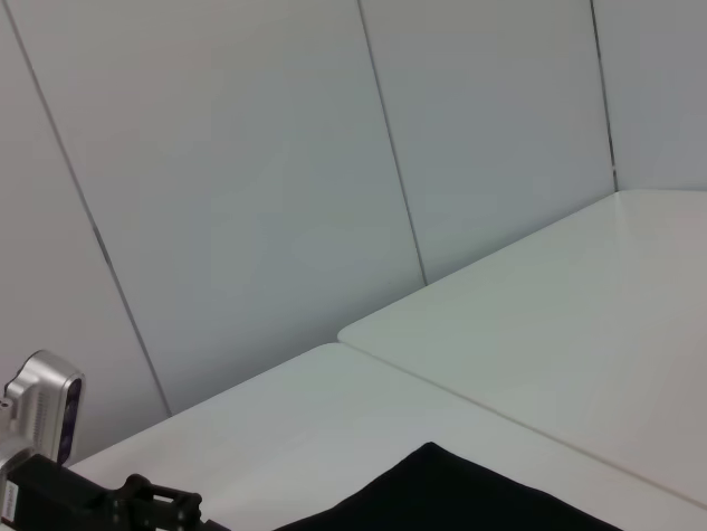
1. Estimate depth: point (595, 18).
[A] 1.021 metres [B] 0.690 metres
A
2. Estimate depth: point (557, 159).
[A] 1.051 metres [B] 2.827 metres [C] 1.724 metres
A
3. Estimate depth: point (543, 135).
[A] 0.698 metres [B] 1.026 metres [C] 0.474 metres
B
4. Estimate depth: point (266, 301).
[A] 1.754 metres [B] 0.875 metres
B
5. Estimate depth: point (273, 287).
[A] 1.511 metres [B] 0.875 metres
B
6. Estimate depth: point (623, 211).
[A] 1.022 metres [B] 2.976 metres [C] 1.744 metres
A
